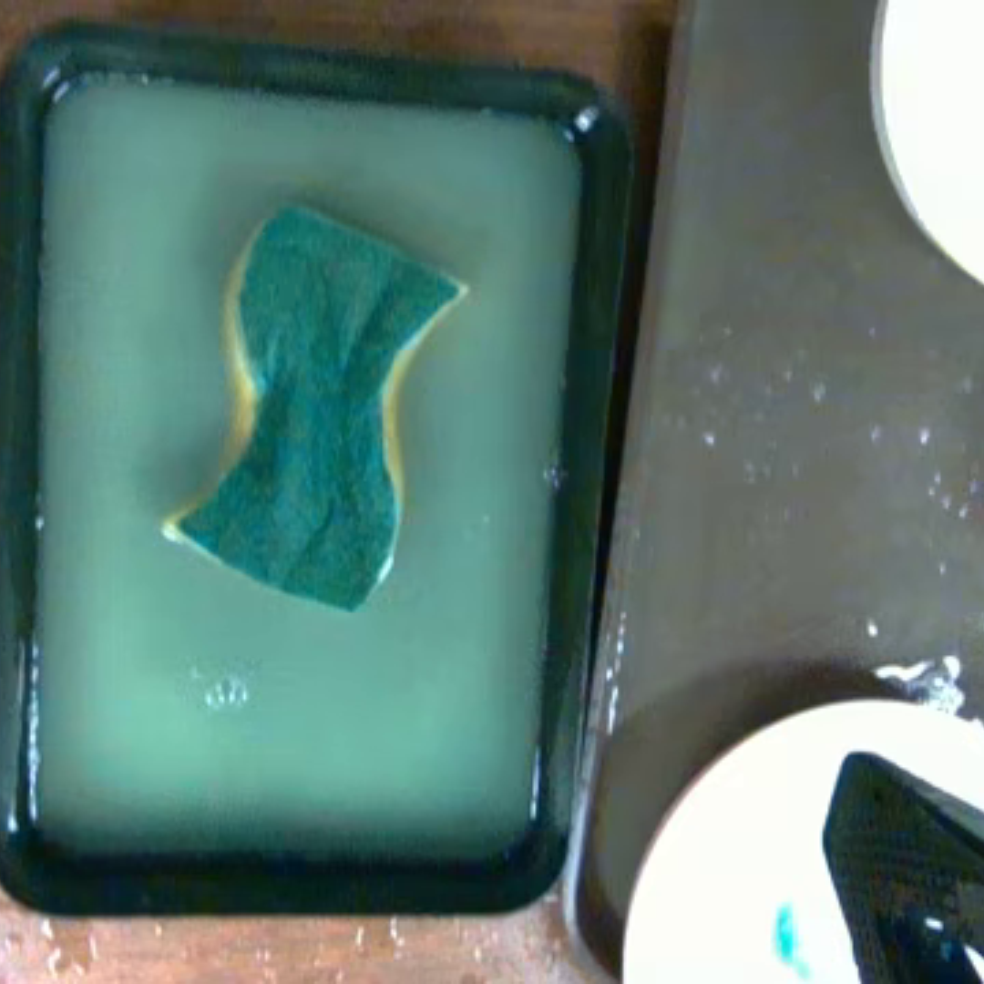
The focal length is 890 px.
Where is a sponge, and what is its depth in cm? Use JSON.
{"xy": [312, 411], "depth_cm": 30.4}
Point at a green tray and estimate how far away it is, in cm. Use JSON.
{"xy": [12, 548], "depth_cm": 28.5}
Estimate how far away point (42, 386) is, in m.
0.29
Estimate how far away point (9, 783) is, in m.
0.29
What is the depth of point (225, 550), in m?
0.30
